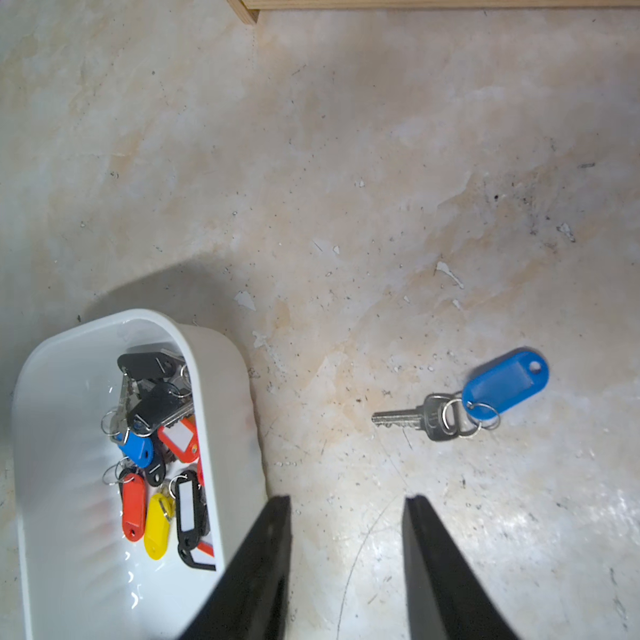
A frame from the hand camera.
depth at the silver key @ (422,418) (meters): 0.21
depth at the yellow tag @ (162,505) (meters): 0.26
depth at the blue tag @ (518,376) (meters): 0.19
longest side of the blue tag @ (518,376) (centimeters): 5
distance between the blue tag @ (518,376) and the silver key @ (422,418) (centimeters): 6
